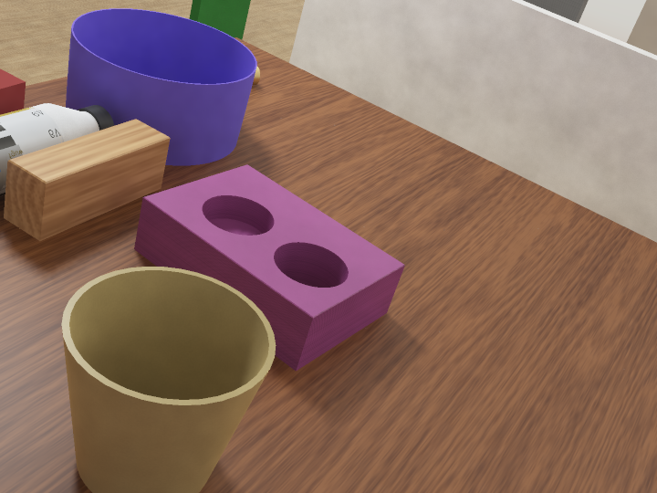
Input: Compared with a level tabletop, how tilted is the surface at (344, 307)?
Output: ~90 degrees
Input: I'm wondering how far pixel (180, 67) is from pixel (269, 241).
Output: ~295 mm
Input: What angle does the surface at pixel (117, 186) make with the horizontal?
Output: ~90 degrees
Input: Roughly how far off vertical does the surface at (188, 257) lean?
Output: ~0 degrees
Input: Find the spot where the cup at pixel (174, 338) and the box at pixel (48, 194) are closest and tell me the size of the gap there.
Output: ~142 mm
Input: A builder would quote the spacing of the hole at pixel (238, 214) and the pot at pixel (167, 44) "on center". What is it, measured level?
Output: ~202 mm
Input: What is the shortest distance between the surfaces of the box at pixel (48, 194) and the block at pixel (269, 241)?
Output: ~40 mm
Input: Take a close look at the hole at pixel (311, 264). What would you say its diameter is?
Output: ~47 mm
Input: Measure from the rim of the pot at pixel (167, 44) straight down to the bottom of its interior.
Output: ~67 mm
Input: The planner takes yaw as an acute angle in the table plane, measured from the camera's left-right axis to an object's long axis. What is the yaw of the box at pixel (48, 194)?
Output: ~59 degrees
